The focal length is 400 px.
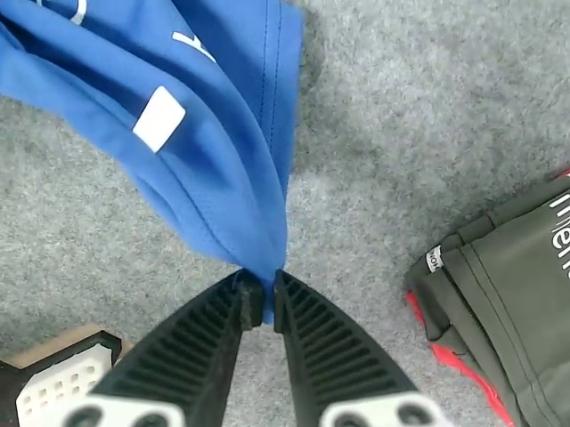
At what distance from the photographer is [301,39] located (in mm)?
196

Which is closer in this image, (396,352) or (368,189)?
(368,189)

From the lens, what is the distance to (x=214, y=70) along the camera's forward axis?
0.550ft

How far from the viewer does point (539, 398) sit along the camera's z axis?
0.25 m

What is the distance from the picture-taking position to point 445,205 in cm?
24.6

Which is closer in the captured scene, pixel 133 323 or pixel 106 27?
pixel 106 27

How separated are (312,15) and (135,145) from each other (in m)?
0.12

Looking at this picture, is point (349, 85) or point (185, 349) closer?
point (185, 349)

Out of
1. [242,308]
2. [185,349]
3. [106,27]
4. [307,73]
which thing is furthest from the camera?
[307,73]

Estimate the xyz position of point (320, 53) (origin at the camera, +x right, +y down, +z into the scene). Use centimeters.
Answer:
(1.4, -8.6, 21.5)

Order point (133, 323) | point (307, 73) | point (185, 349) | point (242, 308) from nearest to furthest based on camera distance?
point (185, 349)
point (242, 308)
point (307, 73)
point (133, 323)

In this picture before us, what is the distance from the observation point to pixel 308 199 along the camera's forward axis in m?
0.24

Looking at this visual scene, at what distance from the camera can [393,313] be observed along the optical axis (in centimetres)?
26.5

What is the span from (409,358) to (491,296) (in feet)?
0.26

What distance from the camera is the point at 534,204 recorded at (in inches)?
8.86

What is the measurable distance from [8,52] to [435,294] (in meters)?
0.23

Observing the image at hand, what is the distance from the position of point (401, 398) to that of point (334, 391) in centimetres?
1.3

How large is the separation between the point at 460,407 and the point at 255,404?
0.15m

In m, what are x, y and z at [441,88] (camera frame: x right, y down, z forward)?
(0.082, -0.070, 0.226)

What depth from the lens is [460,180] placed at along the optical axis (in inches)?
9.55

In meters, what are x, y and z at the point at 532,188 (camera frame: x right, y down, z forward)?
(0.146, -0.016, 0.248)

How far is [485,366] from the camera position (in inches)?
9.27

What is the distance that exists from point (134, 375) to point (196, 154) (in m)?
0.08
